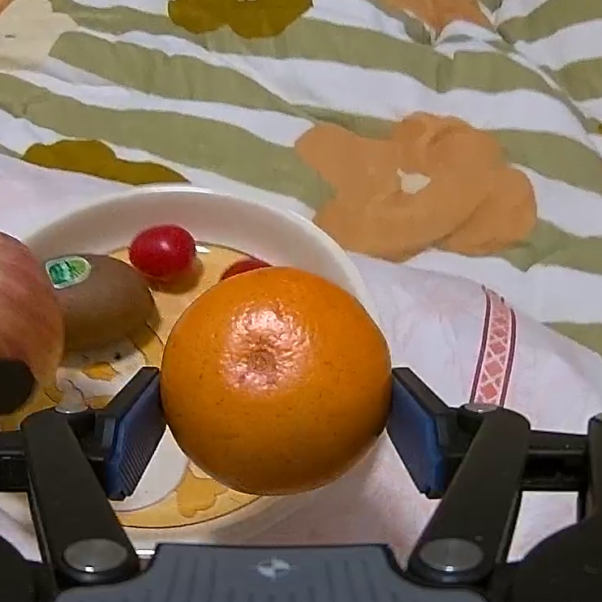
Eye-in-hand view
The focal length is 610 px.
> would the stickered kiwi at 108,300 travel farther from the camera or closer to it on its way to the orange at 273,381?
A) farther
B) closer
B)
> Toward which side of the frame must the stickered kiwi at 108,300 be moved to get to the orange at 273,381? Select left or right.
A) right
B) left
A)
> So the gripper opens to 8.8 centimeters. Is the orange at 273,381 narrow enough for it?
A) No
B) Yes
B)
